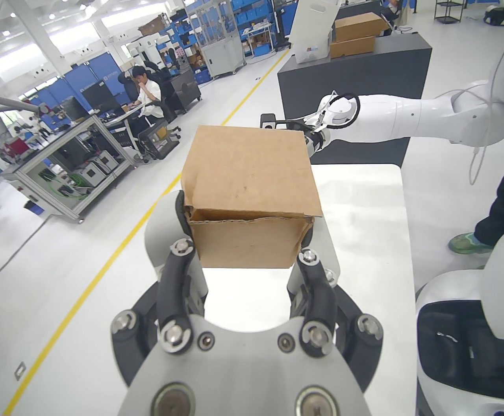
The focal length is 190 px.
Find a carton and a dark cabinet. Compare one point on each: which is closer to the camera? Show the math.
Carton: at (252, 184), depth ≈ 10.3 cm
Dark cabinet: at (354, 79), depth ≈ 94.1 cm
Depths: 10.3 < 94.1
Answer: carton
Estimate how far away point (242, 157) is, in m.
0.113
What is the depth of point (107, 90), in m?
2.384
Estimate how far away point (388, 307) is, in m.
0.406
